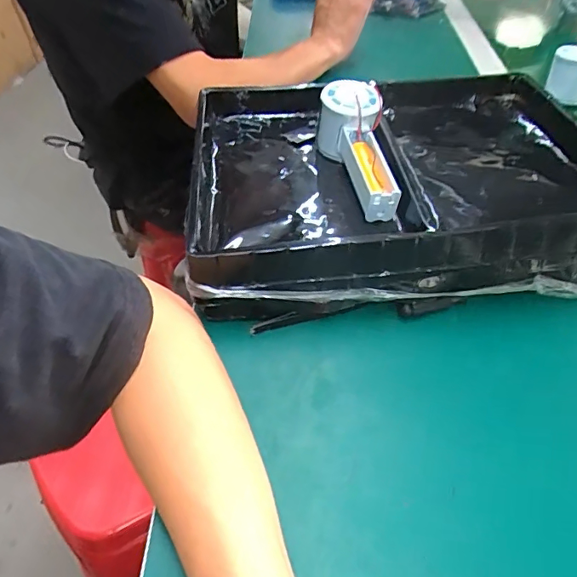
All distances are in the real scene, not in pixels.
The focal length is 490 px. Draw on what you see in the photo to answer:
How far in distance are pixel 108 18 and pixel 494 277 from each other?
525 millimetres

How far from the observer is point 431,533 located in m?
0.31

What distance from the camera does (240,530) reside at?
0.24 m

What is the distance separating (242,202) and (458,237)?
19.5cm

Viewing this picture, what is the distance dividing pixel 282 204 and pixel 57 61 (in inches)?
19.77

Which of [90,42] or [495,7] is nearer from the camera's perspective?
[90,42]

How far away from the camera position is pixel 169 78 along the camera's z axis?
1.810 feet

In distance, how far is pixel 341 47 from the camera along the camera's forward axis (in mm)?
723

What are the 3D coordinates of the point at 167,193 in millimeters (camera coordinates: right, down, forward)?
(-206, -161, 838)

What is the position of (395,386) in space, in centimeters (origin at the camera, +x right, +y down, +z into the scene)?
(8.0, 7.3, 36.7)

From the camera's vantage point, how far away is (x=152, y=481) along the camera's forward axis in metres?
0.28

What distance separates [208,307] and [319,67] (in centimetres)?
47.0

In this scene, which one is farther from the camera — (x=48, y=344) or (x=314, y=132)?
(x=314, y=132)

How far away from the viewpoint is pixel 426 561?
29.6cm

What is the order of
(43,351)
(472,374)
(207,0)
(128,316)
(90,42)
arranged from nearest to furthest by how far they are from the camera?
(43,351), (128,316), (472,374), (90,42), (207,0)

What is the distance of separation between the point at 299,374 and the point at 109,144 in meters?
0.61

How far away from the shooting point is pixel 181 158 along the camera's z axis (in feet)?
2.41

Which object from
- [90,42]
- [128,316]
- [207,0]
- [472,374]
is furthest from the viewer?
[207,0]

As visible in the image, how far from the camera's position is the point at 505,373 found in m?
0.37

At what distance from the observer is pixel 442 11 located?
2.867 feet

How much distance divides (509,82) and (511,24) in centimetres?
58.6

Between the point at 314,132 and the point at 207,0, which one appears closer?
the point at 314,132

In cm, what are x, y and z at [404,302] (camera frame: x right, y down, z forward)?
(9.3, 1.1, 39.6)
